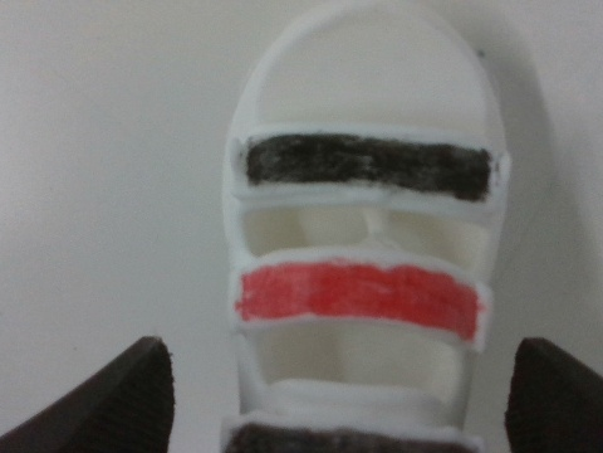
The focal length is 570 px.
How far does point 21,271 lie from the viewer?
0.458 ft

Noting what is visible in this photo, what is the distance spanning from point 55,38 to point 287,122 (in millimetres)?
74

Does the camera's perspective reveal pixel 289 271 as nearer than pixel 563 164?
Yes

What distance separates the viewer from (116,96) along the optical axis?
0.13 meters

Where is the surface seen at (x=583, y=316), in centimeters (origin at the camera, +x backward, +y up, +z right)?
(-12.6, -2.0, 6.3)

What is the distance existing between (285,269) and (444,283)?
0.072 feet

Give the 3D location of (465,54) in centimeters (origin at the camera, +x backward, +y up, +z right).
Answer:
(-9.3, 2.8, 2.7)

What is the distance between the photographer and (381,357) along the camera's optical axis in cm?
7.8

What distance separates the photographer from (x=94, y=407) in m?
0.09

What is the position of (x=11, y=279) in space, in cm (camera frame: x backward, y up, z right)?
(-14.0, -1.3, -7.0)

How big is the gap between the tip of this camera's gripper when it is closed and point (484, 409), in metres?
0.04

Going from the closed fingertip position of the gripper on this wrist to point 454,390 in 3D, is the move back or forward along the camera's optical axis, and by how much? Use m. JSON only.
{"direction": "back", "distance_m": 0.037}

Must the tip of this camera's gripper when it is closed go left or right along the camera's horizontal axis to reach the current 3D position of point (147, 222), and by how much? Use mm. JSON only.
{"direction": "left", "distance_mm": 44}

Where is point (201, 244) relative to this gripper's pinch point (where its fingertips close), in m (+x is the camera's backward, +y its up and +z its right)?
(-0.014, 0.027, -0.032)

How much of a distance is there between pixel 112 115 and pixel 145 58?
15 millimetres

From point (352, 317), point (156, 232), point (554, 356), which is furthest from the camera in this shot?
point (156, 232)

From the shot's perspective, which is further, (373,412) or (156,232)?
(156,232)

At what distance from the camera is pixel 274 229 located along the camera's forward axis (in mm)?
81

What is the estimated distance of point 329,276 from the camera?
2.97 inches

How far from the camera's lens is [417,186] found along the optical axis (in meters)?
0.08

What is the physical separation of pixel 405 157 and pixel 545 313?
0.07 m

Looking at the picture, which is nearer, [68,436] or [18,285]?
[68,436]

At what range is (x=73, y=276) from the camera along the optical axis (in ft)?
0.45

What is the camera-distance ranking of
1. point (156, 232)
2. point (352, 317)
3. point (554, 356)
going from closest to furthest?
1. point (352, 317)
2. point (554, 356)
3. point (156, 232)

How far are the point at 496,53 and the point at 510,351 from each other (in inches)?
2.60

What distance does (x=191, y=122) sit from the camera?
126 mm
